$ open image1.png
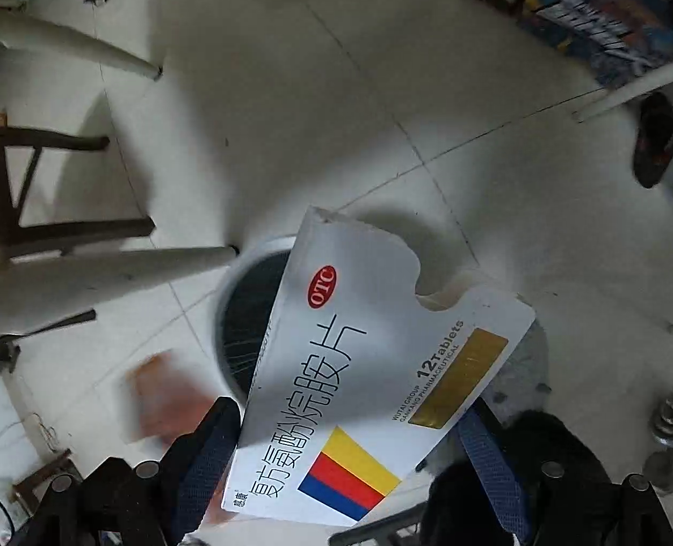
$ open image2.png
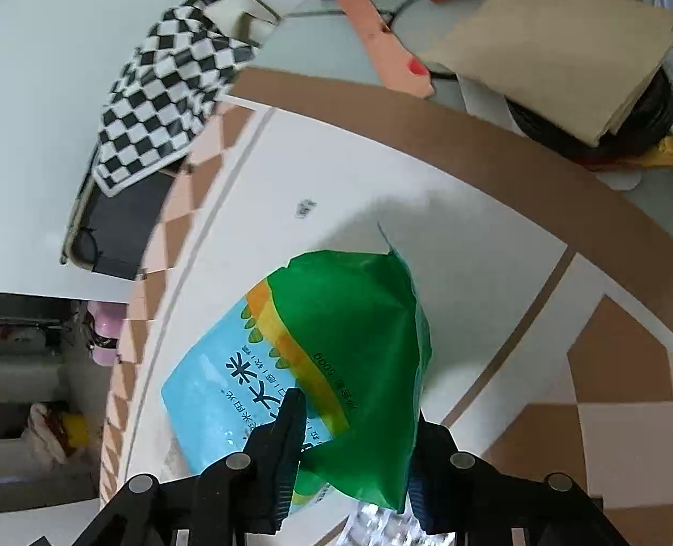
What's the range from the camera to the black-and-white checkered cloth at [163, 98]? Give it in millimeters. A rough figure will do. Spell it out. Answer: five hundred sixty-six millimetres
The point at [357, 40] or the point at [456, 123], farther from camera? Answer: the point at [357, 40]
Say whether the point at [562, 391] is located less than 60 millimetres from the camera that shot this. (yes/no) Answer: no
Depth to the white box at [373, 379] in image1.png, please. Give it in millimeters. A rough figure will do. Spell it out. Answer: ninety-four millimetres
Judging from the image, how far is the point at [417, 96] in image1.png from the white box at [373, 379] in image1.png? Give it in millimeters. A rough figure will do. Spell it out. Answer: five hundred eighty-five millimetres
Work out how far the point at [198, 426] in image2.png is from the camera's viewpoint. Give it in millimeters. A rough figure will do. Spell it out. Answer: one hundred twenty-two millimetres
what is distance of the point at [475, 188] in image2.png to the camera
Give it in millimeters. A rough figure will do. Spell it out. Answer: one hundred forty millimetres
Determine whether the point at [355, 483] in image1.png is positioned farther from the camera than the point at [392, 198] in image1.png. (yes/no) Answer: no
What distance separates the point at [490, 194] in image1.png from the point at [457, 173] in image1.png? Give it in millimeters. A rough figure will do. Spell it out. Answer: sixty-six millimetres
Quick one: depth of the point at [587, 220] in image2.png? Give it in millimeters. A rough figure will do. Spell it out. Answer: one hundred ten millimetres
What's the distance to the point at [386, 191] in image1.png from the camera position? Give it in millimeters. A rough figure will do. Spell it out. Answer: five hundred sixty-six millimetres
